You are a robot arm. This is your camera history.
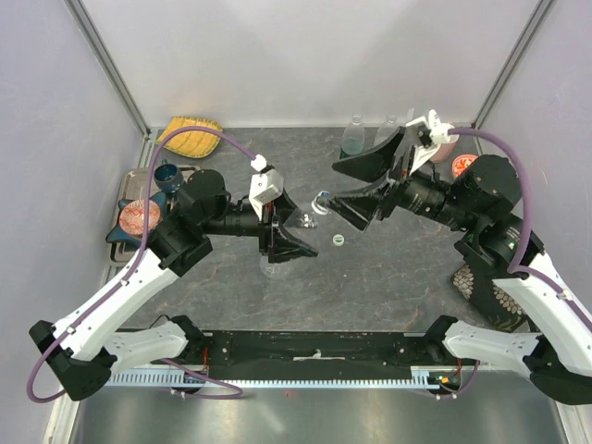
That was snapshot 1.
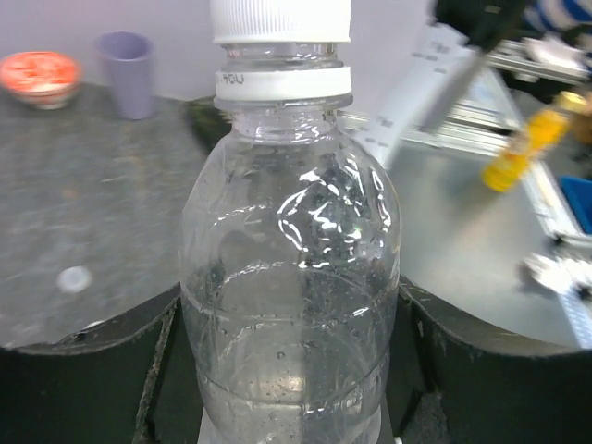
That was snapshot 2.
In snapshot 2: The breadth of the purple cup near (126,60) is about 7.5 cm.
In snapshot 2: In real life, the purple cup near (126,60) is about 14.4 cm long.
